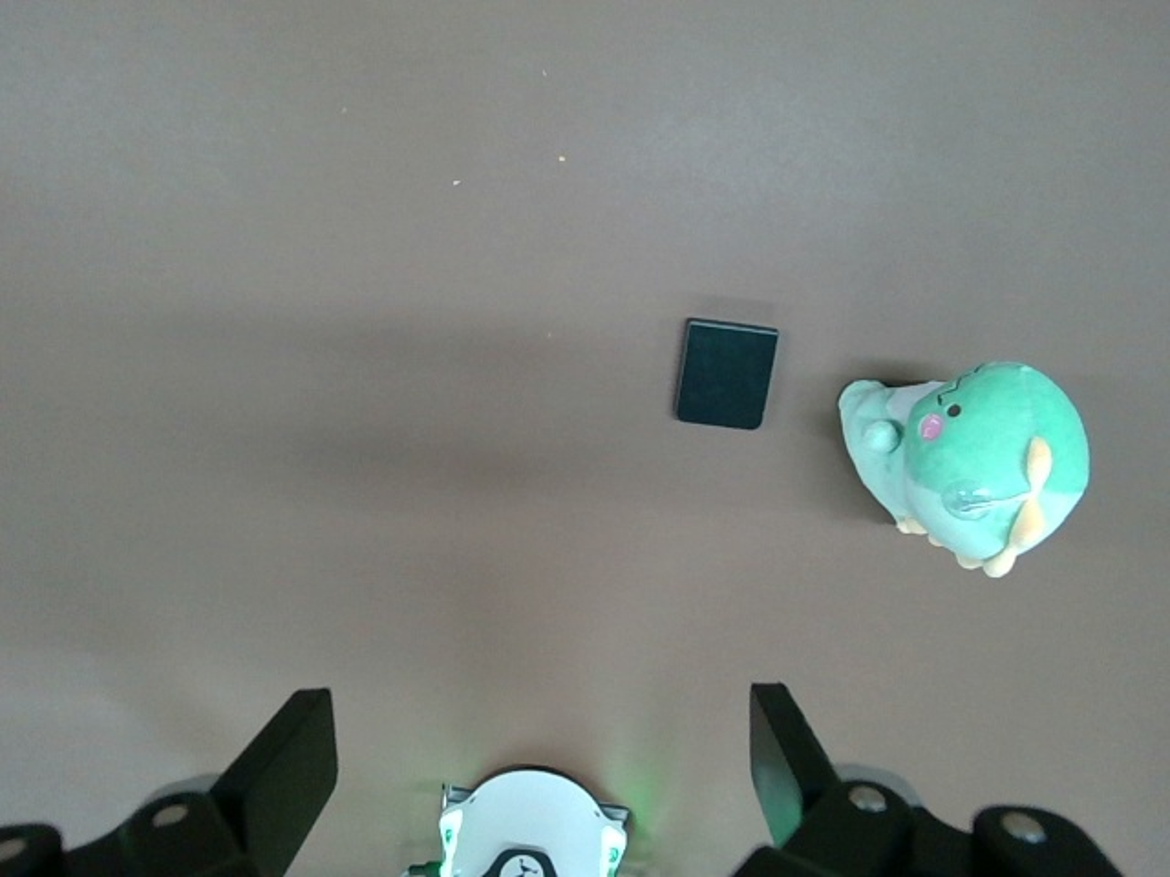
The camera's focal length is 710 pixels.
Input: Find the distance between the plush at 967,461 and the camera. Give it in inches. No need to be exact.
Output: Maybe 16 in.
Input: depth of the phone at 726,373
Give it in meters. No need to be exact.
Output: Roughly 0.57 m from the viewpoint.
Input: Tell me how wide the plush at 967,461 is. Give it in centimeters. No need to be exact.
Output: 16 cm, roughly.
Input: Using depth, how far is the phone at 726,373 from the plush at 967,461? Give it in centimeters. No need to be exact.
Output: That's roughly 20 cm.
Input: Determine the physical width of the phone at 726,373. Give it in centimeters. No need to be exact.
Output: Maybe 7 cm.
